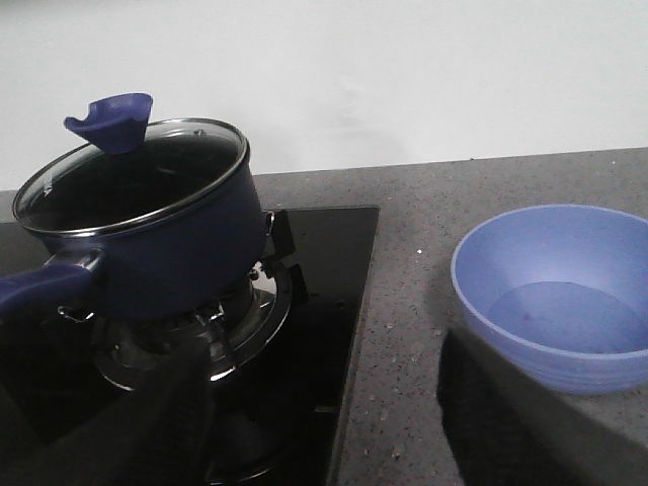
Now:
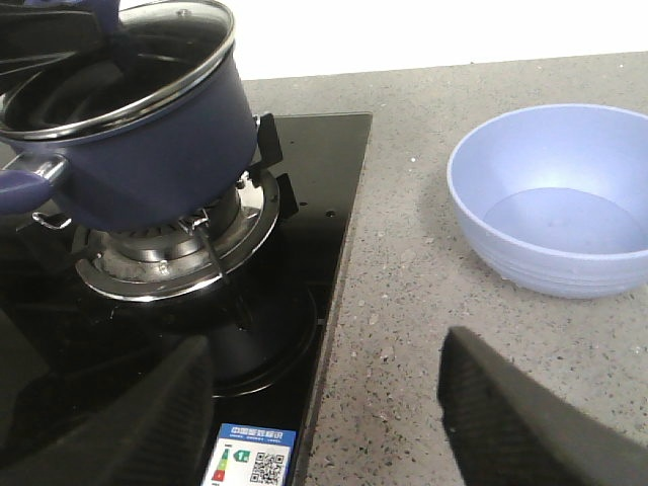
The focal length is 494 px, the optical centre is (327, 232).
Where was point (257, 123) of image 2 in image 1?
[271, 218]
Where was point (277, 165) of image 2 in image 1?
[290, 256]
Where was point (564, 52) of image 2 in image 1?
[558, 149]
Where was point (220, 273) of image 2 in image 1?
[233, 366]
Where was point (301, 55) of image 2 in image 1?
[312, 152]
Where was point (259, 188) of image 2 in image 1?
[272, 279]
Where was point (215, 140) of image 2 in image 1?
[233, 239]
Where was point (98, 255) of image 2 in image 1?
[116, 347]
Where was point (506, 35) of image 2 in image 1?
[503, 135]
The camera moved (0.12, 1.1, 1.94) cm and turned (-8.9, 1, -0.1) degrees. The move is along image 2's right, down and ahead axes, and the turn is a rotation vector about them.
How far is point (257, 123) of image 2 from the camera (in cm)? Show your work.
In image 1: (271, 218)
Lens distortion: small
Corrected for the turn = (271, 218) rotated by (8.9, -1, 0.1) degrees = (261, 140)
Disparity in y = 140 - 123 = 17 px
Pixels from centre = 140 - 232 = -92 px
Depth = (focal length * move down - pixels from centre * move ahead) / disparity = (494 * 1.1 - (-92) * 1.94) / 17 = (543.4 - (-178.48)) / 17 = 721.88 / 17 = 42.5 cm
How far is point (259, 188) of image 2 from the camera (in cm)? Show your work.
In image 1: (272, 279)
Lens distortion: small
Corrected for the turn = (272, 279) rotated by (8.9, -1, 0.1) degrees = (263, 202)
Disparity in y = 202 - 188 = 14 px
Pixels from centre = 202 - 232 = -30 px
Depth = (focal length * move down - pixels from centre * move ahead) / disparity = (494 * 1.1 - (-30) * 1.94) / 14 = (543.4 - (-58.2)) / 14 = 601.6 / 14 = 43.0 cm
